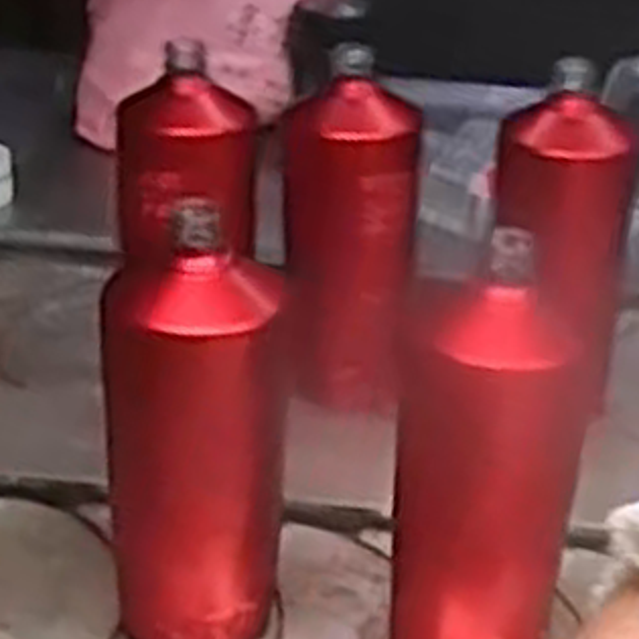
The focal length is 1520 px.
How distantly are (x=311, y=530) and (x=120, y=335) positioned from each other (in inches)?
7.47

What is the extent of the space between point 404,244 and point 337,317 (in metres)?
0.059

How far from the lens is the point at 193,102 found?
33.75 inches

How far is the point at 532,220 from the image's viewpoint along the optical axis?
0.866 meters

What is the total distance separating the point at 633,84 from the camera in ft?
4.885

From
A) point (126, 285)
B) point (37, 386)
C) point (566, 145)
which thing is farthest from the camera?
point (37, 386)

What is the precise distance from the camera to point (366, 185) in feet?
2.915

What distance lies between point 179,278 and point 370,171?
0.853ft

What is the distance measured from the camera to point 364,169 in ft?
2.910

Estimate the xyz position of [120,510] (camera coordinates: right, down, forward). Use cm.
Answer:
(-8.9, 8.6, 69.0)

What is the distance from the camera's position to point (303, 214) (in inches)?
35.37

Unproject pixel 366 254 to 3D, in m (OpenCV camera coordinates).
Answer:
(0.028, -0.038, 0.892)

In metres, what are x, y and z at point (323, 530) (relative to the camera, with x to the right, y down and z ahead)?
(0.002, 0.111, 0.800)

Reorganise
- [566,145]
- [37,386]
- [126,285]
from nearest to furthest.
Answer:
[126,285] < [566,145] < [37,386]

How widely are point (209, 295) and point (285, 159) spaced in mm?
265

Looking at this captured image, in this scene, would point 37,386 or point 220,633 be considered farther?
point 37,386

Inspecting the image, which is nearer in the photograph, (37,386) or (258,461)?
(258,461)

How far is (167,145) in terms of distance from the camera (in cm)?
85.1

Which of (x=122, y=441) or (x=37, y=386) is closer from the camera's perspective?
(x=122, y=441)

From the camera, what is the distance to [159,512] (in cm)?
68.5

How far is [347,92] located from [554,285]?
0.161 metres

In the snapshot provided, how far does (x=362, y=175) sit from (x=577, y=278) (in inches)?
5.45

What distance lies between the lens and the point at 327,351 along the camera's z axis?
35.51 inches
